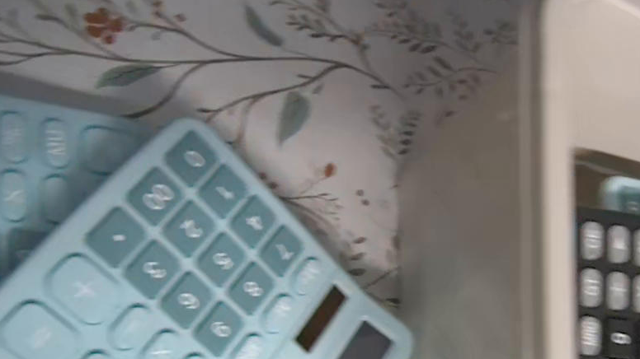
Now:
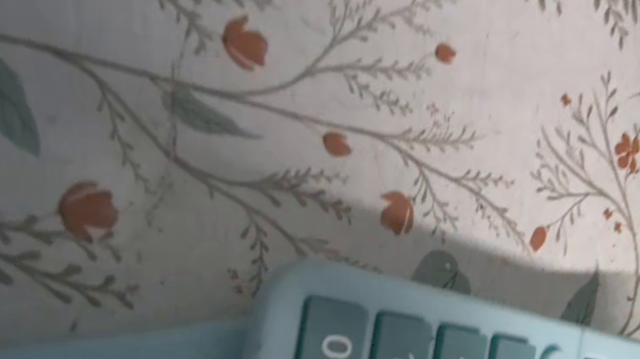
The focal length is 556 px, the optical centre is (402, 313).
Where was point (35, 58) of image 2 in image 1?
out of view
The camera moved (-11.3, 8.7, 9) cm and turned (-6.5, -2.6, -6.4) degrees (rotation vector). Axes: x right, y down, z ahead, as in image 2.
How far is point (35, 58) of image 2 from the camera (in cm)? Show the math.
In image 1: out of view, so can't triangulate
Depth by eye ≈ 11.7 cm
